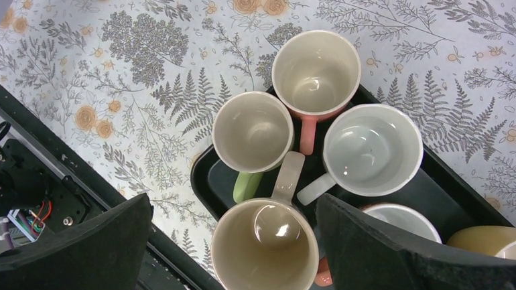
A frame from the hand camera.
Prompt: Given the beige mug located at column 264, row 251 and the tray located at column 435, row 193, which one is closer to the end-effector's fingertips?
Response: beige mug

Prompt: If the robot picked up the white mug located at column 372, row 149 and carried it over to the pink-handled mug located at column 315, row 69, would it move up or down in the image?
Response: up

Prompt: Keeping the white mug located at column 372, row 149 still, would the gripper need to go left to be in line with it?
Response: Nope.

Prompt: As seen in the frame, should the handle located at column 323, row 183 be carried up or down to reach the beige mug located at column 264, row 251?
Response: down

Prompt: Using the tray located at column 435, row 193 as the anchor, say whether the pink-handled mug located at column 315, row 69 is right or left of it in the image.
Response: left

